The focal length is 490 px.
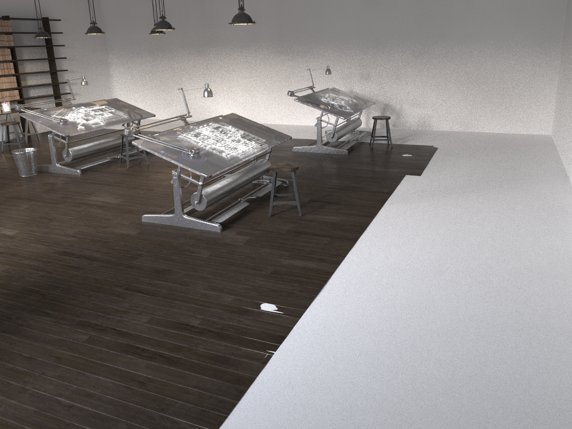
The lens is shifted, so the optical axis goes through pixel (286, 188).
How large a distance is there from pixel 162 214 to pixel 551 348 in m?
3.74

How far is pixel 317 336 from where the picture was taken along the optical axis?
3.17 metres

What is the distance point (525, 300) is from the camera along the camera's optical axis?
3.52 m

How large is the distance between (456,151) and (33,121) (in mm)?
6555

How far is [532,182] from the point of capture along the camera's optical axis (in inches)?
248

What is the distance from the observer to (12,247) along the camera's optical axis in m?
4.74

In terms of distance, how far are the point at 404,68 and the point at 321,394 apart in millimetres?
8401

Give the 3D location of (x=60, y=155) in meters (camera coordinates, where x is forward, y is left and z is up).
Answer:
(8.80, 4.02, 0.60)

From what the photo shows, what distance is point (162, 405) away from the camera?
8.56 ft

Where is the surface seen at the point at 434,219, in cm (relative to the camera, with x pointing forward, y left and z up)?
(514, -154, -32)

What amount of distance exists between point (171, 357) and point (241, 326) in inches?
20.1

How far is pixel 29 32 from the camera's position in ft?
34.1

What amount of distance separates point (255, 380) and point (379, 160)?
212 inches

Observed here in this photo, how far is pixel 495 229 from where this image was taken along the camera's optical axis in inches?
190

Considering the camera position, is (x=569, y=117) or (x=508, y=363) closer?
(x=508, y=363)

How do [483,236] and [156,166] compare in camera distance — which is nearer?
[483,236]

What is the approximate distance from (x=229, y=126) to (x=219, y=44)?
19.5ft

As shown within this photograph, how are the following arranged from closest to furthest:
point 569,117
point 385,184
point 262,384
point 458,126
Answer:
point 262,384 → point 385,184 → point 569,117 → point 458,126

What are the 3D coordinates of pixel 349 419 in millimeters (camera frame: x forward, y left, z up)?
(2474, -317, -1153)

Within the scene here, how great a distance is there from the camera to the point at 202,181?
4.96m

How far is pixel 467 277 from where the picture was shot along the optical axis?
12.7 ft

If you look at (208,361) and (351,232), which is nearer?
(208,361)

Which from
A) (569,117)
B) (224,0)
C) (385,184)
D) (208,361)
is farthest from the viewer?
(224,0)
